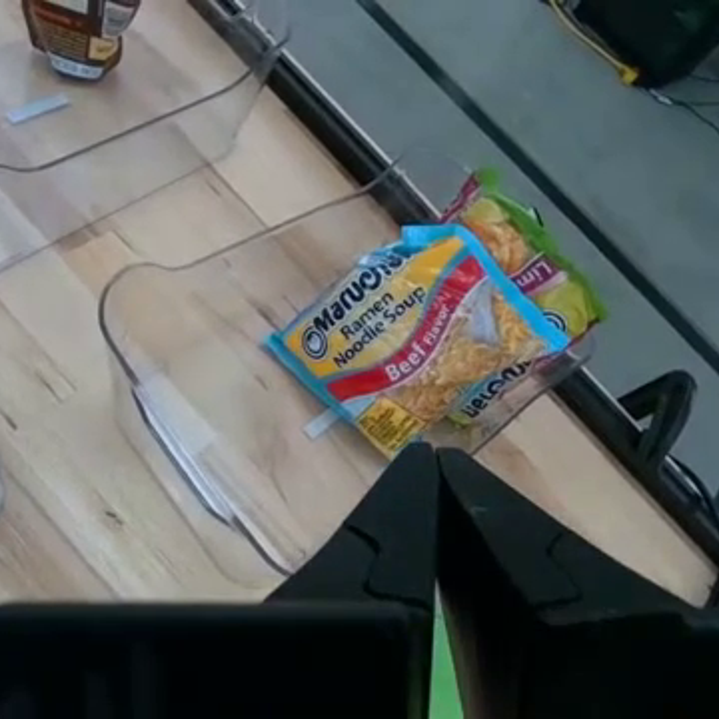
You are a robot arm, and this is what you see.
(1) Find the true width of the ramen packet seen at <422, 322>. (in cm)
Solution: Roughly 13.0 centimetres.
